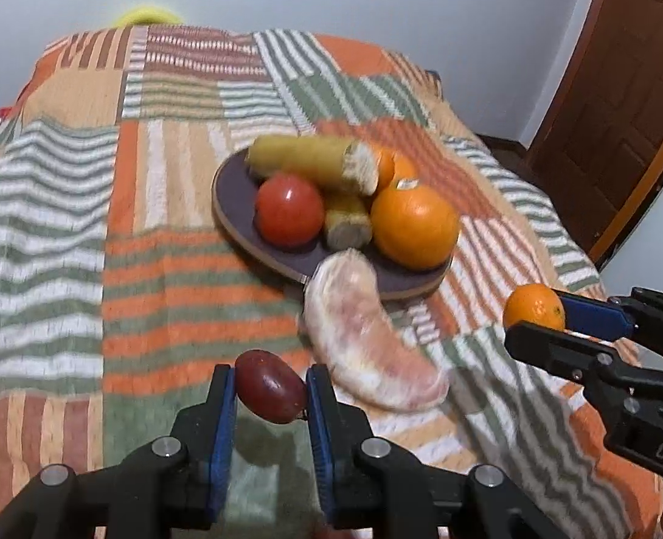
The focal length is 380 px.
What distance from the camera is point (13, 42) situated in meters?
0.725

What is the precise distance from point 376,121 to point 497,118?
1.864 m

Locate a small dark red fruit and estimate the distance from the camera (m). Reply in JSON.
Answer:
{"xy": [269, 385], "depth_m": 0.109}

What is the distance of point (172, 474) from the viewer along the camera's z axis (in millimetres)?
67

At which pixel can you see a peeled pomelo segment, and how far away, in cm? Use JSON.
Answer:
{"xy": [364, 343], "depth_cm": 20.0}

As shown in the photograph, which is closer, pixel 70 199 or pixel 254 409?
pixel 254 409

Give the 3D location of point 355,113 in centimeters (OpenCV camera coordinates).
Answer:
(3.6, -19.9, 45.3)

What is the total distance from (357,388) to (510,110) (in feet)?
7.302

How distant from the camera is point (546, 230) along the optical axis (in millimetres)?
401

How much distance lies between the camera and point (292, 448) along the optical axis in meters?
0.170

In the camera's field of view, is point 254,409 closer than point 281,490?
Yes

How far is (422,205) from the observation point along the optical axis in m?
0.248

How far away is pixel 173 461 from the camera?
6.9 cm

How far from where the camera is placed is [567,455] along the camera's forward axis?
0.685 ft

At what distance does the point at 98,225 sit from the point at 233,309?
11.5 cm

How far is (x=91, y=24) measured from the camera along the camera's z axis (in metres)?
0.847

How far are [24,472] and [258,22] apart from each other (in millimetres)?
1403

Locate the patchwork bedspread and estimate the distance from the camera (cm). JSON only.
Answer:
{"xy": [28, 267], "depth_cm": 18.4}

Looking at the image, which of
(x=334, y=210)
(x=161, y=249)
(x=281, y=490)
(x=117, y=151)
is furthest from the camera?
(x=117, y=151)

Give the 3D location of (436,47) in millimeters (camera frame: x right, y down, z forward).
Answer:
(507, -987, 1430)
